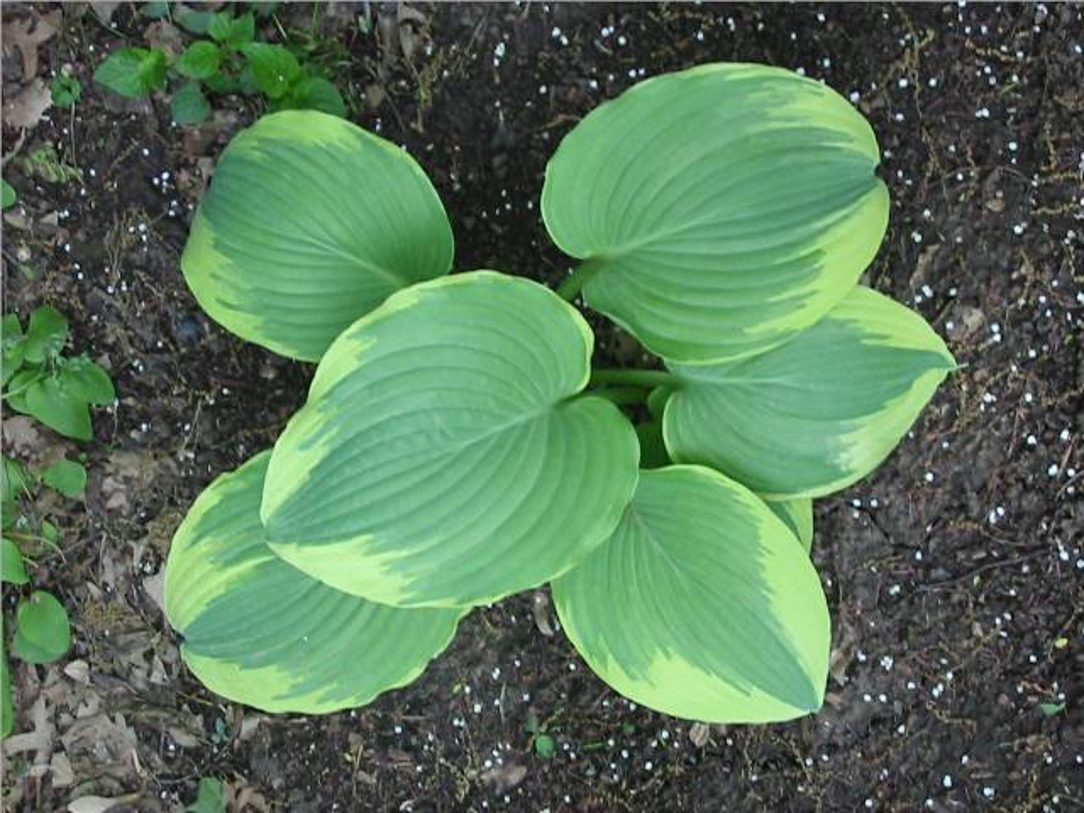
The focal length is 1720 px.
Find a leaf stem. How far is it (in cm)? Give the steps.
Position in the image: (634, 378)
Edge pixels: (591, 376), (676, 380)
Span in pixels = √((676 − 591)² + (380 − 376)²) = 85 px
True span ≈ 4.4 cm
Depth = focal length × true span ÷ span in pixels = 1720 × 4.4 ÷ 85 = 89.0 cm
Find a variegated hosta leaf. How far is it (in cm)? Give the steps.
Position in the image: (453, 447)
Edge pixels: (273, 546), (588, 370)
Span in pixels = √((588 − 273)² + (546 − 370)²) = 361 px
True span ≈ 16.6 cm
Depth = focal length × true span ÷ span in pixels = 1720 × 16.6 ÷ 361 = 79.1 cm
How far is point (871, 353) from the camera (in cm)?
83.9
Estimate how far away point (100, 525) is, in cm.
100.7
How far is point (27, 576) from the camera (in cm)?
100.7
